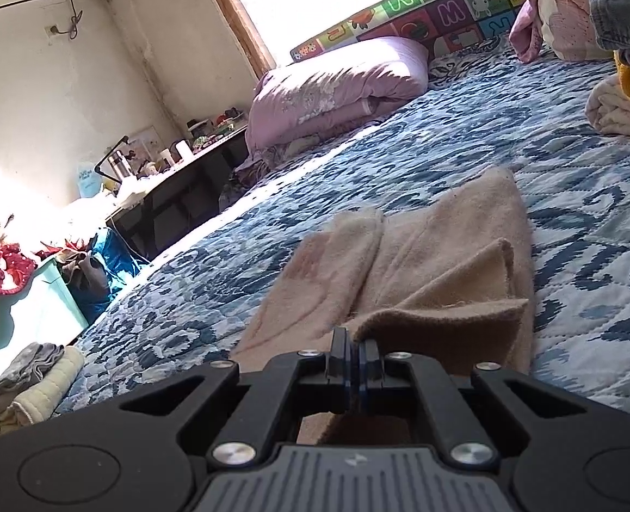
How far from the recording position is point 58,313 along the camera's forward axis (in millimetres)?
1229

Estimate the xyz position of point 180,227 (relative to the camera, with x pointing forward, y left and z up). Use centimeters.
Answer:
(218.5, 75.3, 15.3)

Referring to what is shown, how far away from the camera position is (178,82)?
2218 mm

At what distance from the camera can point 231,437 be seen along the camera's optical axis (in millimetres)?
63

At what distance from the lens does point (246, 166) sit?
73.54 inches

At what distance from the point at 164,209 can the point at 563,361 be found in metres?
2.212

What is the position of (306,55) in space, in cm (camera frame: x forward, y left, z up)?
(177.2, 5.9, 95.5)

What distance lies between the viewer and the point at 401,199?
0.489 meters

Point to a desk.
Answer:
(179, 183)

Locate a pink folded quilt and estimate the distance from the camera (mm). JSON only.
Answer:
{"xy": [337, 91], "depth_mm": 1243}

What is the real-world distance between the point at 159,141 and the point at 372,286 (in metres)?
2.306

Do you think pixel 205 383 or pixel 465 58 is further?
pixel 465 58

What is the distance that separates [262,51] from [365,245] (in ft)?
6.166

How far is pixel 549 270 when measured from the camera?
0.789 ft

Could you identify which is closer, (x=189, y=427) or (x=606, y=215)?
(x=189, y=427)

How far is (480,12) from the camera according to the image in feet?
4.483

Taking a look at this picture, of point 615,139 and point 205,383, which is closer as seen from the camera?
point 205,383

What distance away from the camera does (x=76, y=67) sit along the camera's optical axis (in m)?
1.857

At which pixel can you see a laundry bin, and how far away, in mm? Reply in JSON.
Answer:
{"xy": [32, 308], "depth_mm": 1146}

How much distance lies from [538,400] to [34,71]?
8.015ft
